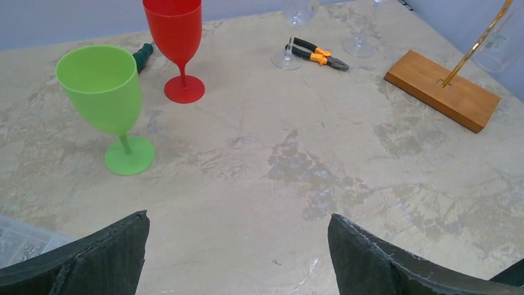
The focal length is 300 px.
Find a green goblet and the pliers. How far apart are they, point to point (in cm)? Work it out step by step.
Green goblet: at (97, 69), depth ≈ 36.7 cm
Pliers: at (320, 56), depth ≈ 63.6 cm
Gap across the image ≈ 35.6 cm
Depth gap = 63.6 − 36.7 = 26.9 cm
Total distance = √(gap across the image² + depth gap²) = √(35.6² + 26.9²) = 44.6 cm
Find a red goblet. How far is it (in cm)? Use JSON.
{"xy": [171, 40], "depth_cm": 43.4}
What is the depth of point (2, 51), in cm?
56.2
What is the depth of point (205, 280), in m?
0.38
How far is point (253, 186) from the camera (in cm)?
45.9
